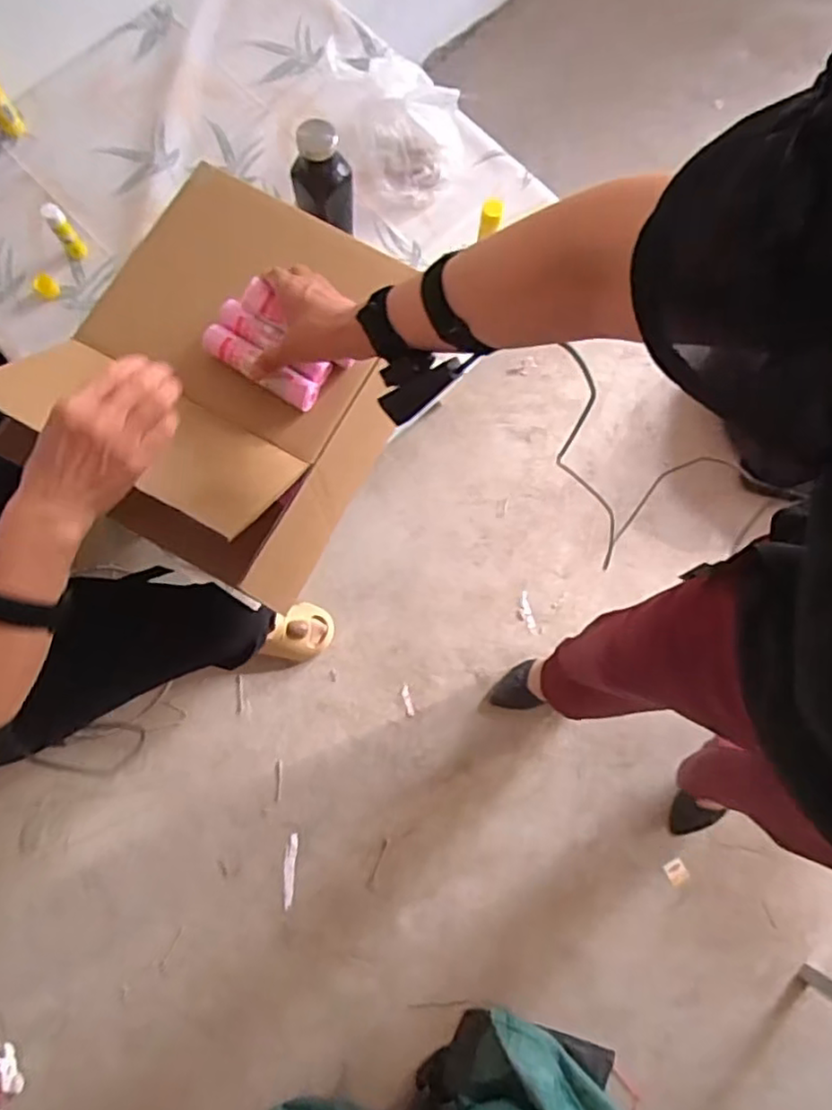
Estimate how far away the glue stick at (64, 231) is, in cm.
96.3
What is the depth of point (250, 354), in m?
0.639
